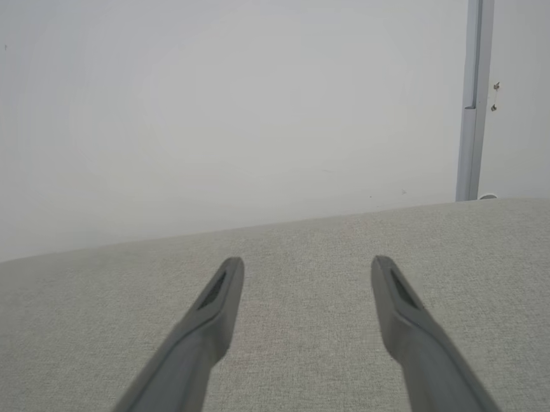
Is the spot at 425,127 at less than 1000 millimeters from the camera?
yes
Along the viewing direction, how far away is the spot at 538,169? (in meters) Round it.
about 0.60 meters
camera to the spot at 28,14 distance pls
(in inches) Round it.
about 21 inches
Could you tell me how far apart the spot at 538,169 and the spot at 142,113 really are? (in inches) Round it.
about 31 inches
